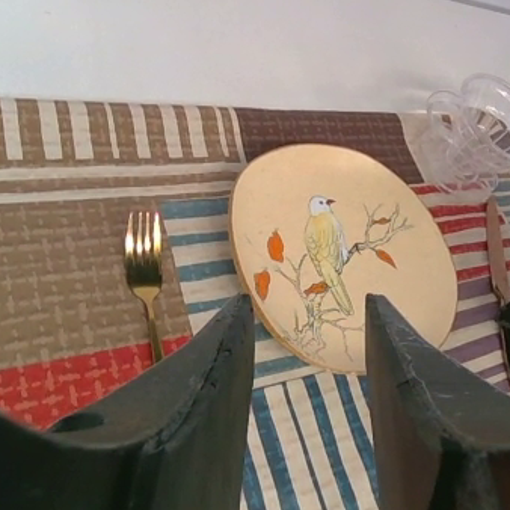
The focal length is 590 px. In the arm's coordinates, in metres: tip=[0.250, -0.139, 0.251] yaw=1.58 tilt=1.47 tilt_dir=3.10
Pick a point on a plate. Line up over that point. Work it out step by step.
Plate: pixel (328, 228)
Spot straight below the gripper: (123, 479)
Error right in the image ≈ 0.127 m
Error up in the image ≈ 0.203 m
Image right, in the arm's axes = (cos(yaw), sin(yaw)) = (cos(1.58), sin(1.58)) = (-0.009, 1.000)
Image up, in the arm's axes = (-sin(yaw), cos(yaw)) = (-1.000, -0.009)
Move = error right × image right + error up × image up = 0.127 × (-0.009, 1.000) + 0.203 × (-1.000, -0.009) = (-0.204, 0.125) m
New position = tip + move = (0.250, -0.139) + (-0.204, 0.125) = (0.046, -0.014) m
Length of the move = √((-0.204)² + 0.125²) = 0.239 m
Lined up to begin with (within 0.02 m)? 0.239 ≥ 0.02, so no
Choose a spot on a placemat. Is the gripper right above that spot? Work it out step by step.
Placemat: pixel (12, 193)
Spot straight below the gripper: (123, 479)
Error right in the image ≈ -0.100 m
Error up in the image ≈ 0.167 m
Image right, in the arm's axes = (cos(yaw), sin(yaw)) = (cos(1.58), sin(1.58)) = (-0.009, 1.000)
Image up, in the arm's axes = (-sin(yaw), cos(yaw)) = (-1.000, -0.009)
Move = error right × image right + error up × image up = -0.100 × (-0.009, 1.000) + 0.167 × (-1.000, -0.009) = (-0.166, -0.102) m
New position = tip + move = (0.250, -0.139) + (-0.166, -0.102) = (0.084, -0.241) m
Length of the move = √((-0.166)² + (-0.102)²) = 0.195 m
Lined up (within 0.02 m)? 0.195 ≥ 0.02, so no
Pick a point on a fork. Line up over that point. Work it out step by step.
Fork: pixel (142, 236)
Spot straight below the gripper: (123, 479)
Error right in the image ≈ -0.016 m (measured parallel to the ground, though from here the point appears right of the landing spot)
Error up in the image ≈ 0.156 m
Image right, in the arm's axes = (cos(yaw), sin(yaw)) = (cos(1.58), sin(1.58)) = (-0.009, 1.000)
Image up, in the arm's axes = (-sin(yaw), cos(yaw)) = (-1.000, -0.009)
Move = error right × image right + error up × image up = -0.016 × (-0.009, 1.000) + 0.156 × (-1.000, -0.009) = (-0.156, -0.017) m
New position = tip + move = (0.250, -0.139) + (-0.156, -0.017) = (0.094, -0.156) m
Length of the move = √((-0.156)² + (-0.017)²) = 0.157 m
Lined up to begin with (within 0.02 m)? 0.157 ≥ 0.02, so no
